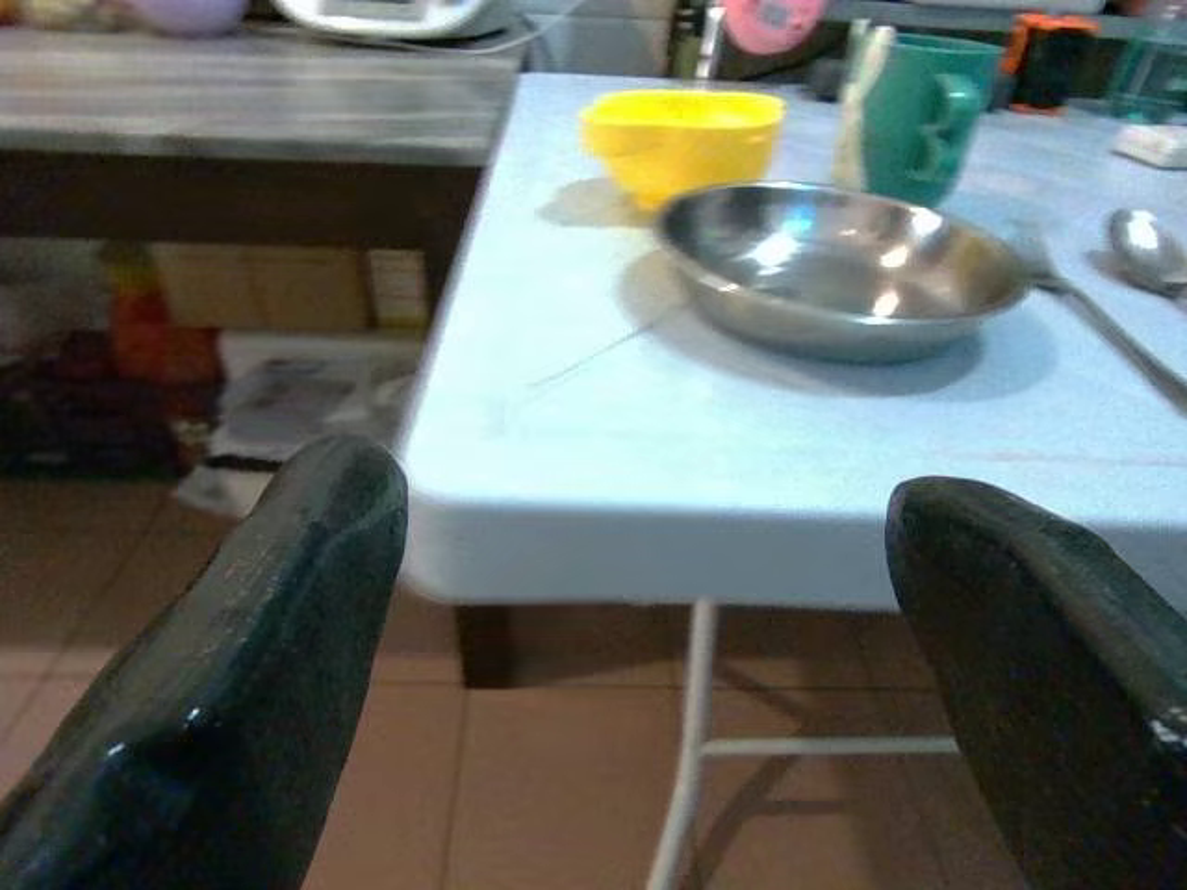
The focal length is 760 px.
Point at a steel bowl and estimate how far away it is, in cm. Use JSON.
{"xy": [809, 269], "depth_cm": 36.2}
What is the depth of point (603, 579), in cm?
23.2
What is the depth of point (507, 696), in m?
0.99
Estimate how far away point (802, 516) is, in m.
0.22
